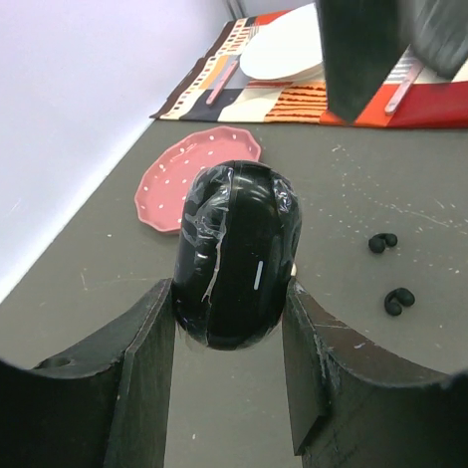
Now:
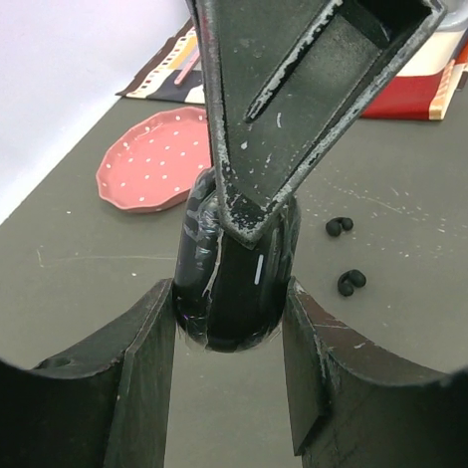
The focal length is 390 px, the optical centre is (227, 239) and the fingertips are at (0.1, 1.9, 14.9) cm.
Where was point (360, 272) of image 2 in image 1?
[408, 290]
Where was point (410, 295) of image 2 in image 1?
[464, 314]
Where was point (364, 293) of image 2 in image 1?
[414, 312]
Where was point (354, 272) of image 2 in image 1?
[402, 290]
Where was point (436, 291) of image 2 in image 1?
out of view
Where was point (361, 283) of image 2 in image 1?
[410, 302]
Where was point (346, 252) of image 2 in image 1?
[391, 269]
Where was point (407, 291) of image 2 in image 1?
[460, 309]
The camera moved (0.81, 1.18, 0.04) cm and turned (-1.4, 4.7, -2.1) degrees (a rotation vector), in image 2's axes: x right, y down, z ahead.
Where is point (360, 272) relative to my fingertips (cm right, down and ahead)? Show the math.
Same point in image 1: (408, 290)
Lens distortion: small
Corrected for the turn = (408, 290) rotated by (1.4, -4.7, 2.1) degrees = (368, 285)
Disparity in y = 285 - 272 = 13 px
Pixels from centre = 285 - 239 = 46 px
Depth = (focal length · move down - pixels from centre · move ahead) / disparity = (390 · 1.18 - 46 · 0.04) / 13 = (460.2 - 1.84) / 13 = 458.36 / 13 = 35.3 cm
Right of the camera = (x - centre x) · depth / focal length = (360 - 227) · 35.3 / 390 = 12.0 cm
Down from the camera = (y - centre y) · depth / focal length = (272 - 239) · 35.3 / 390 = 3.0 cm
Offset = (right, down, depth) - fingertips = (12.0, 3.0, 35.3) - (0.1, 1.9, 14.9) = (11.9, 1.1, 20.4) cm
Would the fingertips close on that exact spot? no
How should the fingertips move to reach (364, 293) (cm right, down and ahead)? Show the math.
Same point in image 1: (414, 312)
Lens distortion: small
Corrected for the turn = (414, 312) rotated by (1.4, -4.7, 2.1) degrees = (373, 306)
Disparity in y = 306 - 293 = 13 px
Pixels from centre = 306 - 239 = 67 px
Depth = (focal length · move down - pixels from centre · move ahead) / disparity = (390 · 1.18 - 67 · 0.04) / 13 = (460.2 - 2.68) / 13 = 457.52 / 13 = 35.2 cm
Right of the camera = (x - centre x) · depth / focal length = (364 - 227) · 35.2 / 390 = 12.4 cm
Down from the camera = (y - centre y) · depth / focal length = (293 - 239) · 35.2 / 390 = 4.9 cm
Offset = (right, down, depth) - fingertips = (12.4, 4.9, 35.2) - (0.1, 1.9, 14.9) = (12.3, 3.0, 20.3) cm
Would the fingertips close on that exact spot? no
